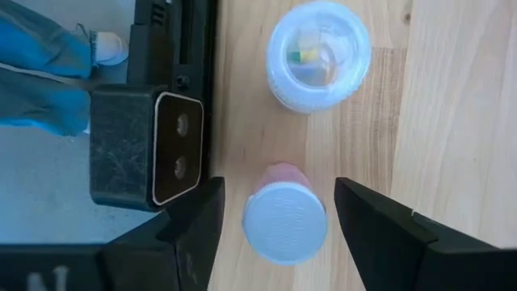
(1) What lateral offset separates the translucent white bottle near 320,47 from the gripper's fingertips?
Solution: right by 0.8 cm
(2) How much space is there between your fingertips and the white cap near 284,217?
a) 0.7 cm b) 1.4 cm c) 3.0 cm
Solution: c
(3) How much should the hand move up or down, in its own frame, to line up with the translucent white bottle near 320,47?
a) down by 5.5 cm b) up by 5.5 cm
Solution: b
